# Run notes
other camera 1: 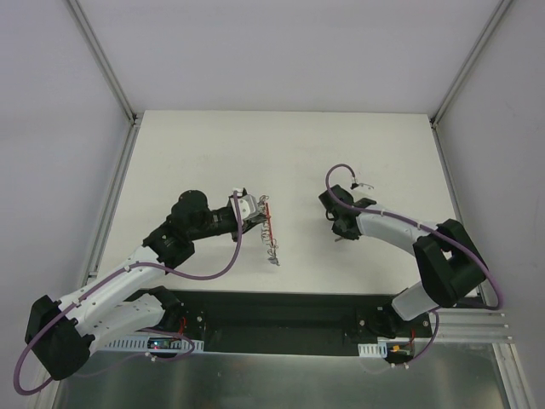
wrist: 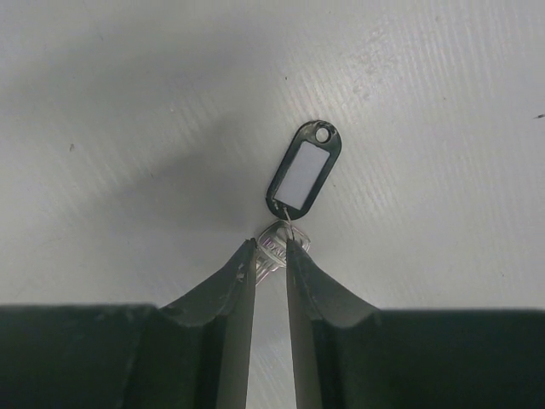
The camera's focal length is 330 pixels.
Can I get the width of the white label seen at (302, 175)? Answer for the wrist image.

approximately 13 mm

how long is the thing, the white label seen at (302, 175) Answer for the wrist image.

approximately 29 mm

